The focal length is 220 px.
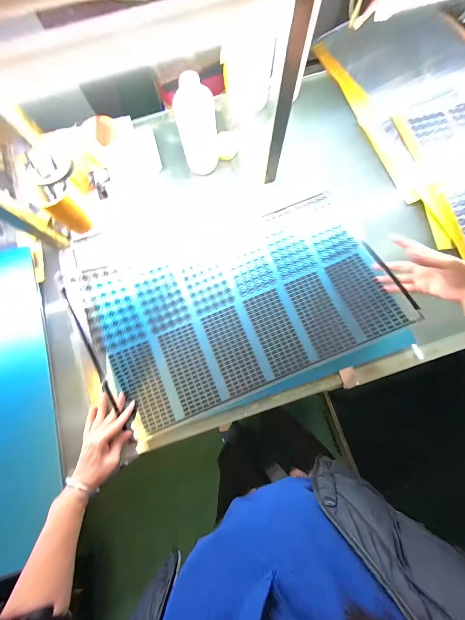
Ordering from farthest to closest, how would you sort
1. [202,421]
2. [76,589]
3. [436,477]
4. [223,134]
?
[76,589] > [436,477] > [223,134] > [202,421]

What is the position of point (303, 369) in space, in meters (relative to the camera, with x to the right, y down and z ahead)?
(0.145, 0.122, 0.446)

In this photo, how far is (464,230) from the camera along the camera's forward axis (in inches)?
19.47

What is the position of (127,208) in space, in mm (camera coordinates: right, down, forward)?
(-253, -245, 525)

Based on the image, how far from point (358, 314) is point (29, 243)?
28.94 inches

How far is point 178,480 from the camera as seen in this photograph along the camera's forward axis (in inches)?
47.64

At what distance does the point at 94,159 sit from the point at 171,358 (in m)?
0.47

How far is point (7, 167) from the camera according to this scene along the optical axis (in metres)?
0.54

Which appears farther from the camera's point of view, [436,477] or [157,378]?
[436,477]

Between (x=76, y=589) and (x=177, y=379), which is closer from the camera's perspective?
(x=177, y=379)

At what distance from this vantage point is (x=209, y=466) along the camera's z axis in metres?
1.29

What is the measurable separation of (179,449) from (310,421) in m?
0.77

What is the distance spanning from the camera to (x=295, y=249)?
0.49 m

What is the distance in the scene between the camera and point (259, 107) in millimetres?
541

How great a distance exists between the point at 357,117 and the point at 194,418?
849 millimetres

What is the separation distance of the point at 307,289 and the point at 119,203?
0.49m

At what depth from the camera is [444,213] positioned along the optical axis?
489 mm

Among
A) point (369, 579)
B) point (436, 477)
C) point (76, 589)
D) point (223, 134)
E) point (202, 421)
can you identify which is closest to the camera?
point (369, 579)

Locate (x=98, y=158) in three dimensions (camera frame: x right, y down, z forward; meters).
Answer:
(-0.297, -0.334, 0.480)

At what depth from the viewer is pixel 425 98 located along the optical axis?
1.868 ft

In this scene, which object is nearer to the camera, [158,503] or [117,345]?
[117,345]

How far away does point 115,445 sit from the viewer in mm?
408

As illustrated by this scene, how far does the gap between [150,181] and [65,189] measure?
180 mm
